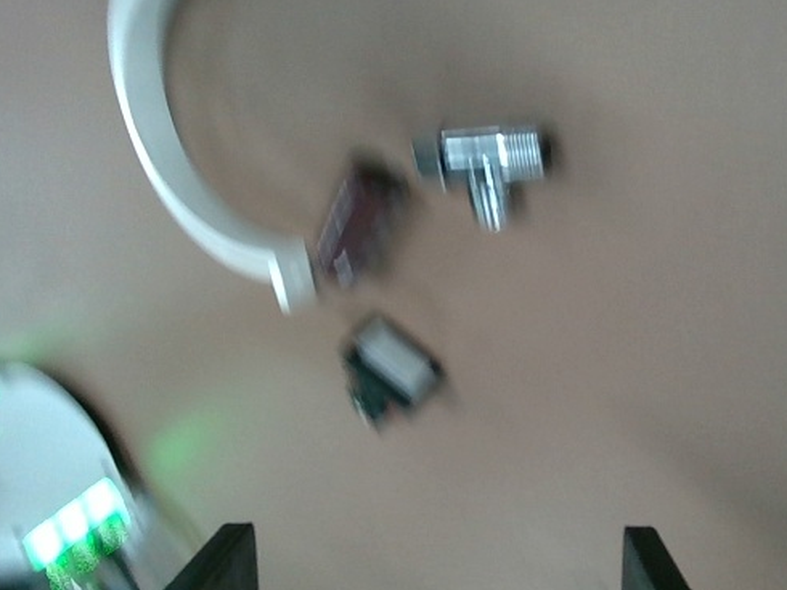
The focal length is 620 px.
Prompt: Suppose the image is a map with north at the top. Is the dark brown block at <355, 229> north of the black-bodied white-capped button at <391, 367>?
A. yes
B. no
Response: A

Prompt: Would nudging the metal fitting leftward in the camera's view give it more room from the dark brown block at <355, 229>?
A. no
B. yes
Response: A

Prompt: From the camera's perspective, is 'to the right of the metal fitting' a wrong description of where the dark brown block at <355, 229> is?
A. yes
B. no
Response: A

